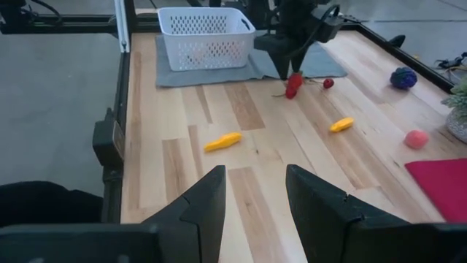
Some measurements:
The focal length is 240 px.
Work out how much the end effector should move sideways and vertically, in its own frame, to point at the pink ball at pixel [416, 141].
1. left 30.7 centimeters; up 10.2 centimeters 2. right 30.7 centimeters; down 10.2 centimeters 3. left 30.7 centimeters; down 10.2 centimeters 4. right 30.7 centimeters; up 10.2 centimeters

2

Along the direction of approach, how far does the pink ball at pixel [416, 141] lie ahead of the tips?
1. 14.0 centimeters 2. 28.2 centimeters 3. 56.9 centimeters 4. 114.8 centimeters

2

